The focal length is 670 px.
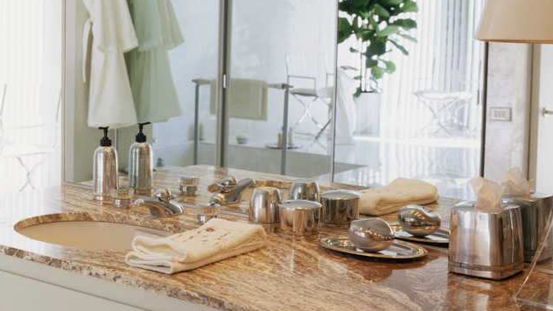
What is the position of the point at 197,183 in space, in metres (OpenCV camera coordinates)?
(-0.25, 0.09, 2.11)

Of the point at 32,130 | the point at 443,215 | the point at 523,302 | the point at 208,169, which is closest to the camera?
the point at 523,302

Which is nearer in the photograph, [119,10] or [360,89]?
[360,89]

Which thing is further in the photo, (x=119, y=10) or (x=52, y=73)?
(x=52, y=73)

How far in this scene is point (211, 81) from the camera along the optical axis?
2060mm

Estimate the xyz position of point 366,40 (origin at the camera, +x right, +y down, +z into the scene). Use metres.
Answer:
(0.24, -0.31, 1.80)

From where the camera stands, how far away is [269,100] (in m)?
1.96

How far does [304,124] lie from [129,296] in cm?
77

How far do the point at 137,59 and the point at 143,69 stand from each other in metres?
0.04

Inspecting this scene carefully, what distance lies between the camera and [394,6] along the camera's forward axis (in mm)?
1737

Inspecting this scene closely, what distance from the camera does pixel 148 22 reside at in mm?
2244

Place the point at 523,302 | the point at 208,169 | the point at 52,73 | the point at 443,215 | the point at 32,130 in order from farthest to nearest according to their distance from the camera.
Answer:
the point at 52,73 > the point at 32,130 > the point at 208,169 > the point at 443,215 > the point at 523,302

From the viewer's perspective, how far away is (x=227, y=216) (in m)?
1.89

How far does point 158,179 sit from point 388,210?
81 centimetres

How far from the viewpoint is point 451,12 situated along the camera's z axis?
164 cm

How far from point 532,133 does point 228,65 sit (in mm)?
950

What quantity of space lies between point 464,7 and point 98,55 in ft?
4.32

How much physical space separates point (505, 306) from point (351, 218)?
0.61m

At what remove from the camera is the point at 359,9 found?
1.80 m

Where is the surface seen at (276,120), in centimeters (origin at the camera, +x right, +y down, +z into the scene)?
(0, -10, 194)

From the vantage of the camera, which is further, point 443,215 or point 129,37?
point 129,37

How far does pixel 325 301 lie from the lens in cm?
118

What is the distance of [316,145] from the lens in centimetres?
189
